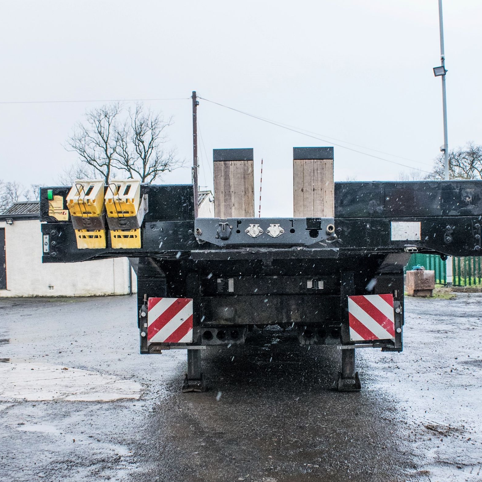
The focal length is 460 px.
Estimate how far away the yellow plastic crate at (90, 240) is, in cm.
398.8
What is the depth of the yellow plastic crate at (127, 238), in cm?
397.7
